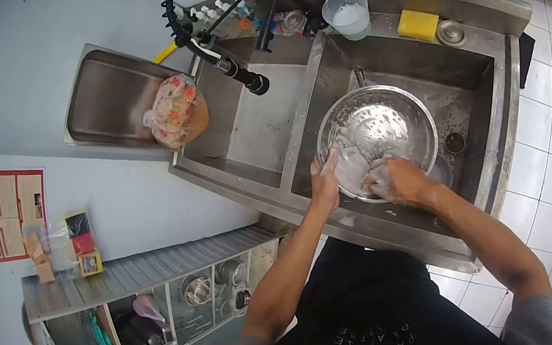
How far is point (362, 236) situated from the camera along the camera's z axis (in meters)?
0.616

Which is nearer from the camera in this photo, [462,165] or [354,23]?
[354,23]

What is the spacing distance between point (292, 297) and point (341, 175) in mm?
268

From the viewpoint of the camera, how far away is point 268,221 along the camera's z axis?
2.055 metres

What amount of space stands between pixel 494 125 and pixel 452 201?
1.000 feet

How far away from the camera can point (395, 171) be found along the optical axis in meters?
0.419

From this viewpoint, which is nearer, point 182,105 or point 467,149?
point 467,149

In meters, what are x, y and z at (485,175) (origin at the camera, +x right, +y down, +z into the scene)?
(0.501, 0.008, 0.446)

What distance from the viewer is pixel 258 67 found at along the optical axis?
46.90 inches

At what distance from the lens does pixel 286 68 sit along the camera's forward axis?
43.01 inches

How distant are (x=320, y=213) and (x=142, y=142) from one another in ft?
2.969

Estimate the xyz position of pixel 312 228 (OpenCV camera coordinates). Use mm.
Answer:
(68, 107, 464)

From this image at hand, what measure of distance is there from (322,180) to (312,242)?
0.402ft

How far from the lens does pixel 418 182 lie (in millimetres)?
388

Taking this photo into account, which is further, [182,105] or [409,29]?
[182,105]

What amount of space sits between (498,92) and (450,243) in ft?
1.379

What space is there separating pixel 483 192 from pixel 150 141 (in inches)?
48.27

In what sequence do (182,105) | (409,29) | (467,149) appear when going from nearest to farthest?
(409,29) < (467,149) < (182,105)

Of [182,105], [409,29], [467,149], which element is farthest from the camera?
[182,105]

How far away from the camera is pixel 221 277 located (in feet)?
4.709

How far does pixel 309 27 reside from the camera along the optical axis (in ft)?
1.999

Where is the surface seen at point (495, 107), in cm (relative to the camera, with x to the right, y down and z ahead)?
(53.7, -17.0, 42.5)

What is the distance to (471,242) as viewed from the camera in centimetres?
30.1
